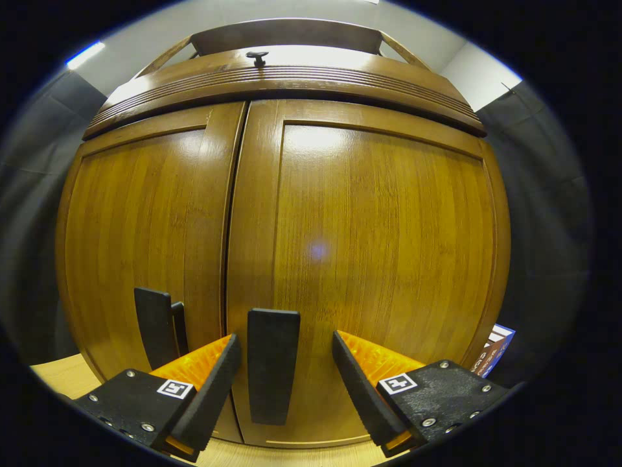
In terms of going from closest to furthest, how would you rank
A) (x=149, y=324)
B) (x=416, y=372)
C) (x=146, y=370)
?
(x=416, y=372) → (x=149, y=324) → (x=146, y=370)

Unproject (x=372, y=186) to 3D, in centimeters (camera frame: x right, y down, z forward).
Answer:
(5.0, -4.2, 15.6)

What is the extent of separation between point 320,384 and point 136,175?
292 millimetres

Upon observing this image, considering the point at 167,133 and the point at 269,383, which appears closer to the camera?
the point at 269,383

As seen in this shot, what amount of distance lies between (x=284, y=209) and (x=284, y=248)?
3.3 centimetres

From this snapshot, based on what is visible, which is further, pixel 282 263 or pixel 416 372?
pixel 282 263

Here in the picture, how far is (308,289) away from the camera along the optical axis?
0.147m

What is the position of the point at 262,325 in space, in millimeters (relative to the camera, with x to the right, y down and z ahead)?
(-28, 64, 113)

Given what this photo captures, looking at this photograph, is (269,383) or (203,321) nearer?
(269,383)

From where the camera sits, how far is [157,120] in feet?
0.499

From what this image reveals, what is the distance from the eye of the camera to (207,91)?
15.5cm

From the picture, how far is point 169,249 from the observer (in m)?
0.149

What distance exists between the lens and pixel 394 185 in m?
0.157

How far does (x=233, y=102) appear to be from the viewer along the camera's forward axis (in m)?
0.162

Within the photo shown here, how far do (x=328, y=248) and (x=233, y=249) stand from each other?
0.234ft

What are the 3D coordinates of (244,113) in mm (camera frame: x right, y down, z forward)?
(-59, -134, 164)

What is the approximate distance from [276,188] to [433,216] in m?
0.134

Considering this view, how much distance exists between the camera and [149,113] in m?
0.152

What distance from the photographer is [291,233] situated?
151 mm

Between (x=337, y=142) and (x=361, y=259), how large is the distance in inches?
4.29

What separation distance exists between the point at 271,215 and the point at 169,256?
0.099m

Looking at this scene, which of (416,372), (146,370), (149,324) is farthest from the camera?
(146,370)

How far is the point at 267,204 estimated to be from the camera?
15.2 cm
